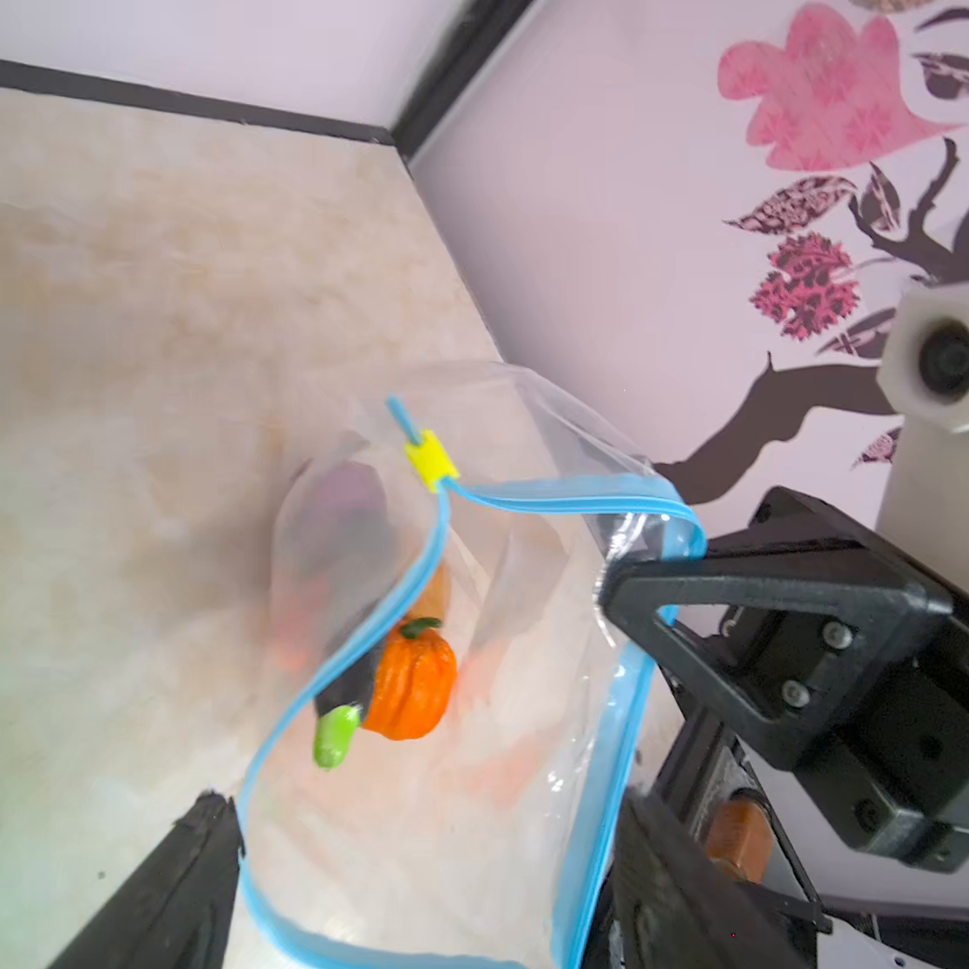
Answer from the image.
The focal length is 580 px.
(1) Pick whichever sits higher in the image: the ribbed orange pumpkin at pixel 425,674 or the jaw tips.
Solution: The ribbed orange pumpkin at pixel 425,674 is higher in the image.
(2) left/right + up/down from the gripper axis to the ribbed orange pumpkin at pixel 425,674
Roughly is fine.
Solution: The gripper should go 1 centimetre right and 14 centimetres down.
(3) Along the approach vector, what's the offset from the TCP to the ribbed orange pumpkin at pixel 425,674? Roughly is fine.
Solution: 18 centimetres ahead.
